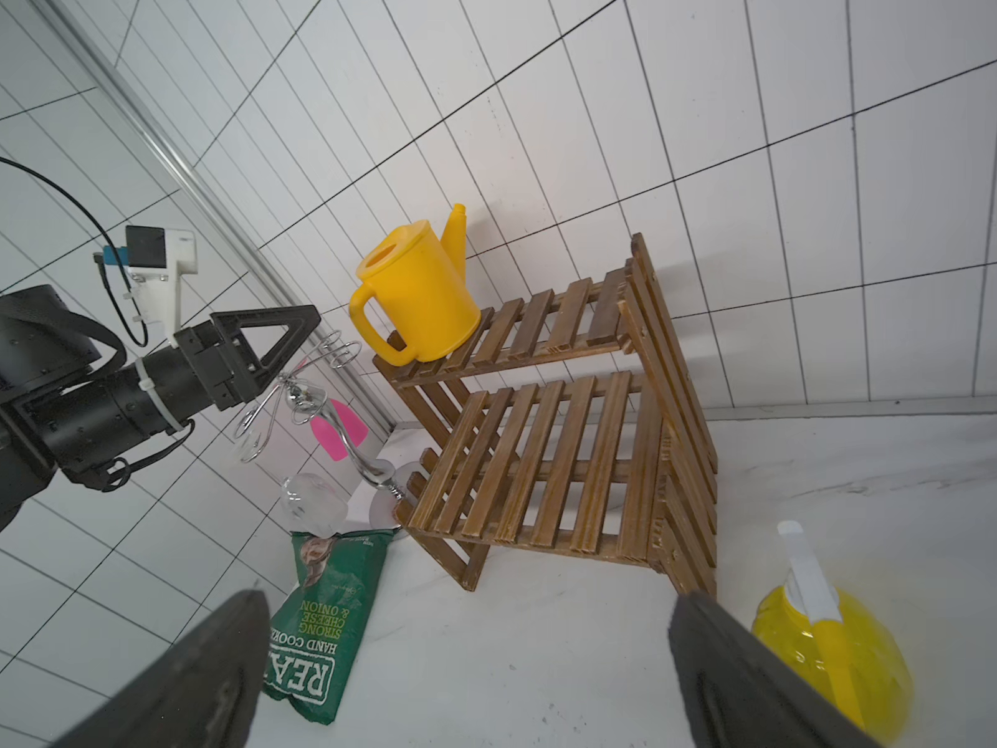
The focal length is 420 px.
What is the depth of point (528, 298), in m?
0.618
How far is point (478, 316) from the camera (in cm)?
47.1
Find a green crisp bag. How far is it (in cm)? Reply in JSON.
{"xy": [319, 621], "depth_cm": 61.7}
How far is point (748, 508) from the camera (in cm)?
45.9
